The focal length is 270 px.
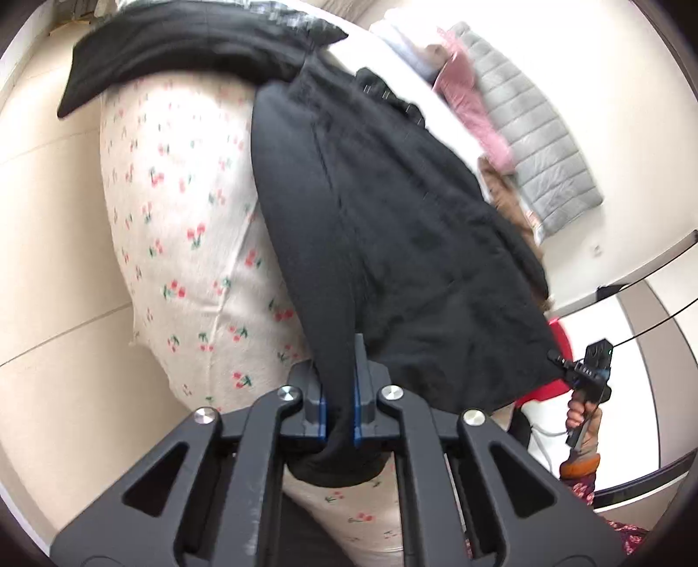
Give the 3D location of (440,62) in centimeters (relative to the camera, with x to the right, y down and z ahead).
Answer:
(58.8, -126.4, 110.3)

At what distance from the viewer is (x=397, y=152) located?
0.32 metres

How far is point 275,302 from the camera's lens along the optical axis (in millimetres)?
165

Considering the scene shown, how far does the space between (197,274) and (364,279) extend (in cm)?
12.8

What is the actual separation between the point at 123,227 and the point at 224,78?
210 millimetres

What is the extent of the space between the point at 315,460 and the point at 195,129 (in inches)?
9.68

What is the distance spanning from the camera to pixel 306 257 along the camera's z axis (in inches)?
5.09

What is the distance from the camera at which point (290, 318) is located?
0.17m

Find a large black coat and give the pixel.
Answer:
(392,227)

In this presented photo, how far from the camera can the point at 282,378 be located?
0.507 feet

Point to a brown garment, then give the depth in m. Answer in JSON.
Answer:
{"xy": [506, 196], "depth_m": 0.775}

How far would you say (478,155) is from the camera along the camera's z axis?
0.95m

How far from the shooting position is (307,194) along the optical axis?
0.510 feet

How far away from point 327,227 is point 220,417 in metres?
0.11

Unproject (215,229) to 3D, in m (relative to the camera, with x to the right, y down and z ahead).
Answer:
(-0.083, -0.032, 0.162)

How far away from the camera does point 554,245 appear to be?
5.014 feet

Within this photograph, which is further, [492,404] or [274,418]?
[492,404]

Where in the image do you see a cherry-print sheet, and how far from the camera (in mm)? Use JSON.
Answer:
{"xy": [183, 227], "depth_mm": 155}

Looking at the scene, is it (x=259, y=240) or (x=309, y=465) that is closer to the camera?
(x=309, y=465)

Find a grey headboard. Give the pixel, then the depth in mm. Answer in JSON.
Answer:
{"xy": [536, 144], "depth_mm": 1299}

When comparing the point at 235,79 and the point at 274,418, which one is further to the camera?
the point at 235,79
